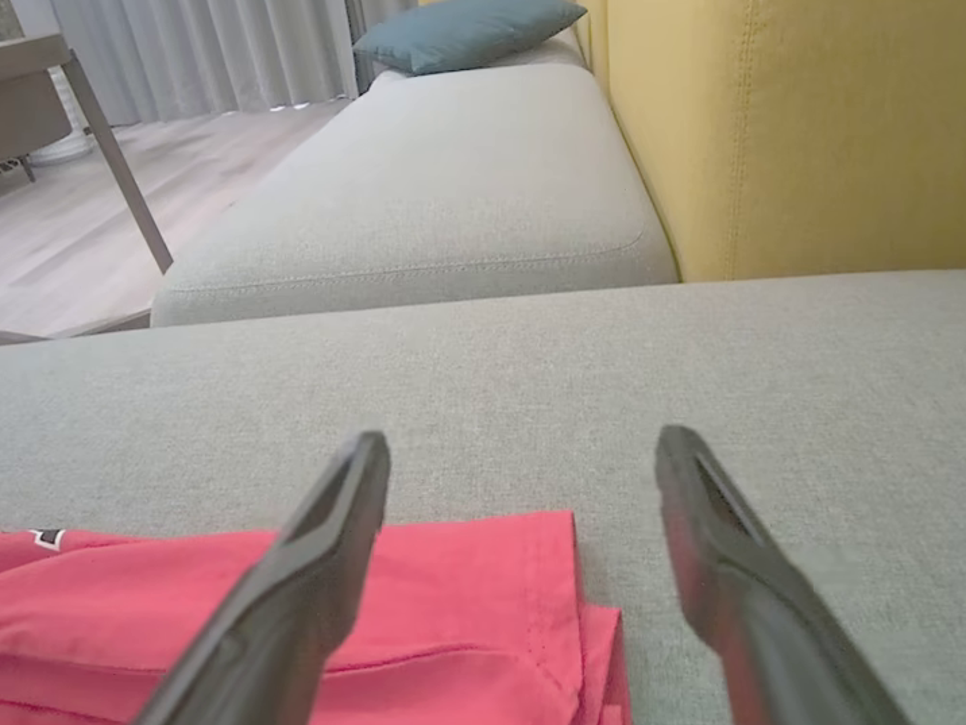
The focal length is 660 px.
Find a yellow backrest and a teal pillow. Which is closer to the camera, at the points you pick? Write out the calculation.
Yellow backrest: at (862, 10), depth ≈ 46.4 cm
Teal pillow: at (453, 34), depth ≈ 157.8 cm
Depths: 46.4 < 157.8
Answer: yellow backrest
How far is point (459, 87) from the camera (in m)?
1.314
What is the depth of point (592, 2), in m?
1.644
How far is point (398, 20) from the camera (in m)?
1.741
